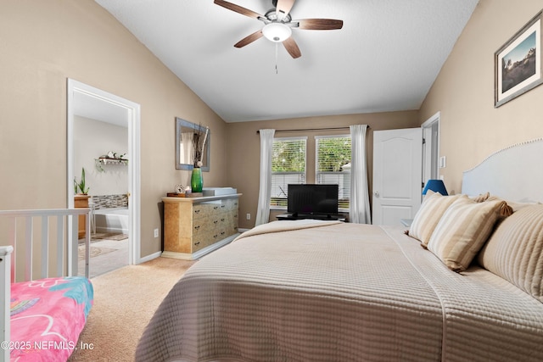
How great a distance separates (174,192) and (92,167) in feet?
9.29

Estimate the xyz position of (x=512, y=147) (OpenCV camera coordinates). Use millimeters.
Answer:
(1610, -226, 1726)

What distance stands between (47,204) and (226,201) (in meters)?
2.54

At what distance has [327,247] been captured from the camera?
1546 millimetres

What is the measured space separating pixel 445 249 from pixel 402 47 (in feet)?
8.74

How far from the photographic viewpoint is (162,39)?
10.6ft

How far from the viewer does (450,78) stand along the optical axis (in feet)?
9.87

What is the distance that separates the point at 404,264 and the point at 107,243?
4.83 m

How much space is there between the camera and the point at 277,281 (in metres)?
1.06

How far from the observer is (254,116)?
5113 millimetres

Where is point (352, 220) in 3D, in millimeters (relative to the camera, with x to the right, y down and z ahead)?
(1418, 698, 4527)

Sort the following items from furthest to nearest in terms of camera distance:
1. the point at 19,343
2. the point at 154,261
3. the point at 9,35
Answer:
the point at 154,261 → the point at 9,35 → the point at 19,343

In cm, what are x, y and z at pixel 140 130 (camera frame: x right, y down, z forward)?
(-167, -64, 329)

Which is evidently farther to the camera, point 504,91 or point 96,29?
point 96,29

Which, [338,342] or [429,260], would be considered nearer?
[338,342]

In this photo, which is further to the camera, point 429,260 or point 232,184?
point 232,184

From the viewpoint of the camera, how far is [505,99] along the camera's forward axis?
1898mm

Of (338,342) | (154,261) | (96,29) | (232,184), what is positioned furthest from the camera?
(232,184)

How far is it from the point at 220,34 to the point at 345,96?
2.14 m

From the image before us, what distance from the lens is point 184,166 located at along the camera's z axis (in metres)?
4.16

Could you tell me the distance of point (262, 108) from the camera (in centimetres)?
477

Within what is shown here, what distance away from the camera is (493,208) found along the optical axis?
4.07 ft

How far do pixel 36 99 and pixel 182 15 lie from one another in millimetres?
1641
